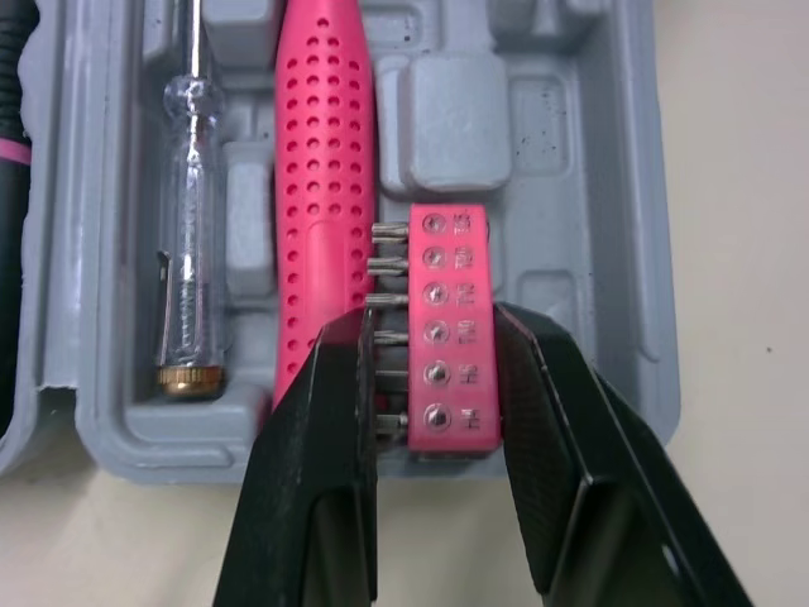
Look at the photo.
Along its longest axis, the pink bit holder at (449, 330) measures 5 cm.
The actual distance between the pink bit holder at (449, 330) and the hammer handle at (321, 191) is close to 4 cm.
The photo places the pink bit holder at (449, 330) at a depth of 9 cm.
